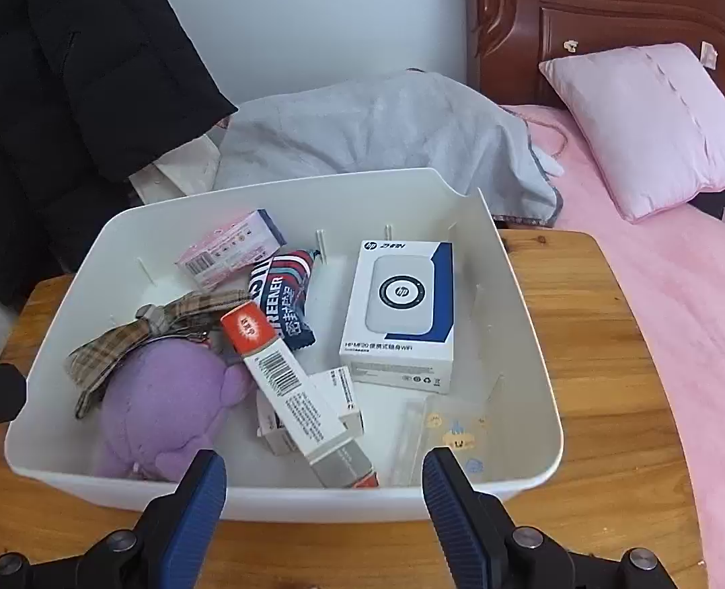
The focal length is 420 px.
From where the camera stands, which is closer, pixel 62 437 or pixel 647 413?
pixel 62 437

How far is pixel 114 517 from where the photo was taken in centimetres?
21.9

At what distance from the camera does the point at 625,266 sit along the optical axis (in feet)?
1.612

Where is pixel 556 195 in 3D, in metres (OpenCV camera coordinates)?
(0.291, -0.155, 0.564)

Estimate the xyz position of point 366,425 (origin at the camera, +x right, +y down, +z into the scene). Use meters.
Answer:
(0.003, 0.085, 0.259)

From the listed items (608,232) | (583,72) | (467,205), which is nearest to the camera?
(467,205)

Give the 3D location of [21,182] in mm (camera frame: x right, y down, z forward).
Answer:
(-423, -162, 381)

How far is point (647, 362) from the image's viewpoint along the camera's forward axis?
0.903 ft

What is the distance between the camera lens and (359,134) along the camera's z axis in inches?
24.24

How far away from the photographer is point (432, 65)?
0.839 metres

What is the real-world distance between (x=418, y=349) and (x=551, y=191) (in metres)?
0.437

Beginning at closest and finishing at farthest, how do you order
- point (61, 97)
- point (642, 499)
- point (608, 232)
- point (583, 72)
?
point (642, 499), point (61, 97), point (608, 232), point (583, 72)

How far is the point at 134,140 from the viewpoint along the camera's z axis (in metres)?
0.430

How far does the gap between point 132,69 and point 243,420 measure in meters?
0.426

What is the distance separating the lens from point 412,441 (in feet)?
0.818

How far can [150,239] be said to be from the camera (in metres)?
0.332

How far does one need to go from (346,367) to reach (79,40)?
473 mm

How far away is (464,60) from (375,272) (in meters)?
0.773

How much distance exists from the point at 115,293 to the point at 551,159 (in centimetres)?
65.9

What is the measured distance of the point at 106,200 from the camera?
0.478 m

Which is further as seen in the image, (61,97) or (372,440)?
(61,97)

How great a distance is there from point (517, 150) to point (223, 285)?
46.9 centimetres

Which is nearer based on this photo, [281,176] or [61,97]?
[61,97]
